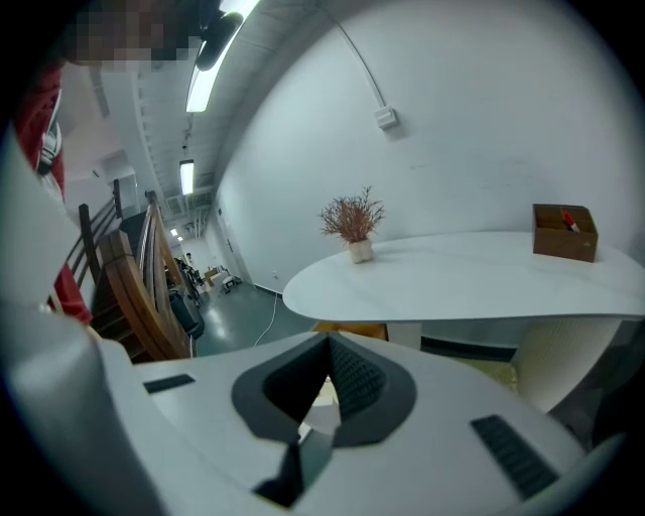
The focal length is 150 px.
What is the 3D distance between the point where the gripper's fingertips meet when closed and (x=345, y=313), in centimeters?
22.2

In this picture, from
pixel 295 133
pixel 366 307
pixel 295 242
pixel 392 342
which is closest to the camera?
pixel 366 307

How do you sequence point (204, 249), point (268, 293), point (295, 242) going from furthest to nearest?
1. point (204, 249)
2. point (268, 293)
3. point (295, 242)

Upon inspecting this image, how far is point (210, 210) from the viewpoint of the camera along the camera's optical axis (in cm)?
388.6

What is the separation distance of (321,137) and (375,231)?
68.0 cm

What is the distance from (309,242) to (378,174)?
76.2 centimetres

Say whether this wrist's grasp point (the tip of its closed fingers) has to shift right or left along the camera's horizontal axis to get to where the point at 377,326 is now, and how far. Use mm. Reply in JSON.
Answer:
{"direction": "right", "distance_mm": 162}

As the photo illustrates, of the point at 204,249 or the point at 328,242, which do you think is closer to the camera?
the point at 328,242

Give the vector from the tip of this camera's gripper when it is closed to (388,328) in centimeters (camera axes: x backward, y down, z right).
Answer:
(-26.9, 14.3, 17.6)

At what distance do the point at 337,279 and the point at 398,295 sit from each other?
22.0 cm

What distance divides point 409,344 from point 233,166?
106.49 inches

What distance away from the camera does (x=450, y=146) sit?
0.436 m

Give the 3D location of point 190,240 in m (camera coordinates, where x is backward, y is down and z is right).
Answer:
(-4.169, -0.559, -4.669)

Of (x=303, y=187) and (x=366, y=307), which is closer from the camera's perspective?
(x=366, y=307)

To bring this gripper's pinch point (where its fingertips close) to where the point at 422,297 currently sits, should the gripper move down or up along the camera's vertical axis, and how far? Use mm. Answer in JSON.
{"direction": "down", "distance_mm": 32}

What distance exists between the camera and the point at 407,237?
0.724 metres

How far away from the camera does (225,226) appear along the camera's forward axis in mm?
3104

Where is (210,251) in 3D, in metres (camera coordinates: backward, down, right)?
(-4.795, -0.191, -4.314)

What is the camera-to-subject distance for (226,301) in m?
2.744

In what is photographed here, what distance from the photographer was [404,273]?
15.55 inches

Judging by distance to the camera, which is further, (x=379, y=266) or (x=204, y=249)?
(x=204, y=249)

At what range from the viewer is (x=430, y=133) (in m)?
0.464

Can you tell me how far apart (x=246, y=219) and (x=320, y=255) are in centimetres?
151.6

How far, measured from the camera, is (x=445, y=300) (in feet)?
0.794

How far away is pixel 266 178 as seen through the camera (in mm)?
1366

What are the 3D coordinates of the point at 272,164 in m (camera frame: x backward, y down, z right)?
(-1.222, -0.843, -0.497)

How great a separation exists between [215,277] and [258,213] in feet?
13.864
